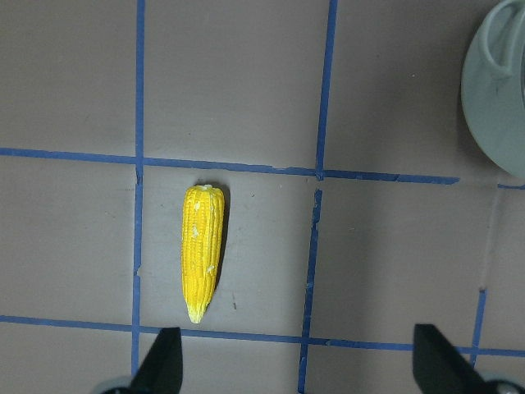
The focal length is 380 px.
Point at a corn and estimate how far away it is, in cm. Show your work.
Location: (203, 208)
Endpoints: (193, 322), (205, 185)
Apparent size = √((205 - 193)² + (322 - 185)²) = 138 px
True size ≈ 17.7 cm
Distance from the camera = focal length × true size / apparent size = 380 × 17.7 / 138 = 48.7 cm
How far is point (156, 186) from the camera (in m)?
0.498
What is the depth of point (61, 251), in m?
0.512
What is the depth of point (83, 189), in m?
0.499
